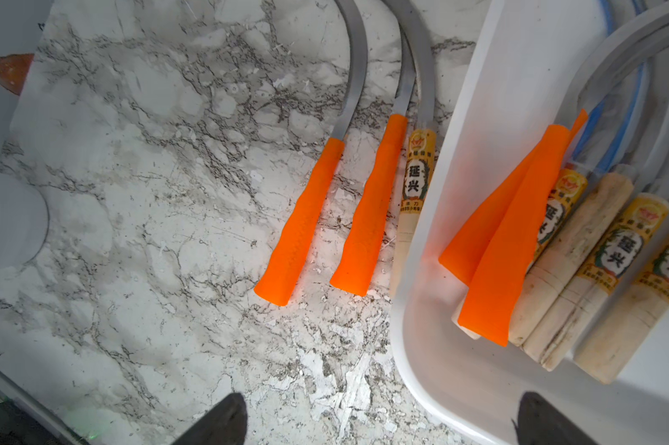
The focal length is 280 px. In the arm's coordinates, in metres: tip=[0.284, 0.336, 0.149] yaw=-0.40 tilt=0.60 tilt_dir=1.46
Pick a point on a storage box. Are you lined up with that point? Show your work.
Storage box: at (411, 341)
Going straight down, the gripper lands at: (398, 358)
Offset right in the picture ≈ 0.006 m
Offset up in the picture ≈ 0.008 m
Picture right, in the arm's axes = (cos(yaw), sin(yaw)) = (cos(-0.40), sin(-0.40)) = (0.921, -0.389)
Picture up, in the arm's axes = (-sin(yaw), cos(yaw)) = (0.389, 0.921)
Move = offset right · picture right + offset up · picture up = 0.006 · (0.921, -0.389) + 0.008 · (0.389, 0.921) = (0.009, 0.005) m
New position = tip + move = (0.284, 0.336) + (0.009, 0.005) = (0.293, 0.341) m
Length of the move = √(0.009² + 0.005²) = 0.010 m
Lined up (within 0.02 m)? 0.010 < 0.02, so yes
